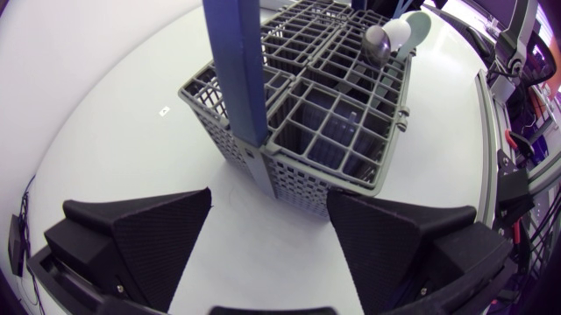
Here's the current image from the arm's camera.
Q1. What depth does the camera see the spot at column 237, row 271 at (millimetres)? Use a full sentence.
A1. The z-distance from the camera to the spot at column 237, row 271 is 171 mm.

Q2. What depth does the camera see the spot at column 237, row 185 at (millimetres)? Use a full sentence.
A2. The z-distance from the camera to the spot at column 237, row 185 is 220 mm.

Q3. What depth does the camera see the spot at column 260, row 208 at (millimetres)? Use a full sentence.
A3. The z-distance from the camera to the spot at column 260, row 208 is 204 mm.

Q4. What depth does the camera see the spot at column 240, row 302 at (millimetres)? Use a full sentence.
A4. The z-distance from the camera to the spot at column 240, row 302 is 152 mm.

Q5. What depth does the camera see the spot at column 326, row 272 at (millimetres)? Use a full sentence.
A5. The z-distance from the camera to the spot at column 326, row 272 is 163 mm.

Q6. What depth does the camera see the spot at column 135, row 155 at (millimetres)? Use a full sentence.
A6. The z-distance from the camera to the spot at column 135, row 155 is 254 mm.

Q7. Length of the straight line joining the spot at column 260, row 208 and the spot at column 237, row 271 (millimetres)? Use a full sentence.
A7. From the spot at column 260, row 208 to the spot at column 237, row 271 it is 74 mm.

